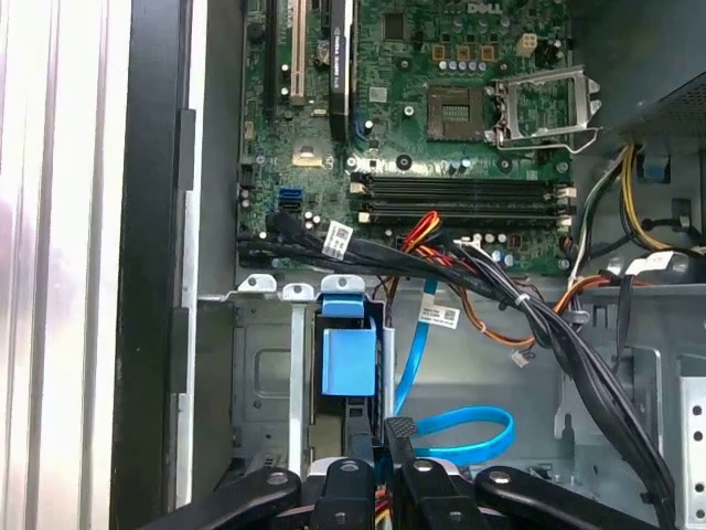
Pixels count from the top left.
The camera sees the point at (x=522, y=295) at a depth of twenty-five centimetres.
Looking through the camera, the point at (x=198, y=223) is about seventeen centimetres away.
The camera sees the point at (x=344, y=266) at a depth of twenty-six centimetres.
The point at (x=598, y=240) lies at roughly thirty-three centimetres from the camera.
In this photo, of the point at (x=31, y=414) and the point at (x=206, y=347), the more distant one is the point at (x=31, y=414).
The point at (x=576, y=305) is at a depth of thirty centimetres.
A straight line from the point at (x=522, y=295) to the point at (x=31, y=414) would be thirty-six centimetres long.
Going straight from the point at (x=206, y=347) to the point at (x=598, y=240) covers twenty-nine centimetres.
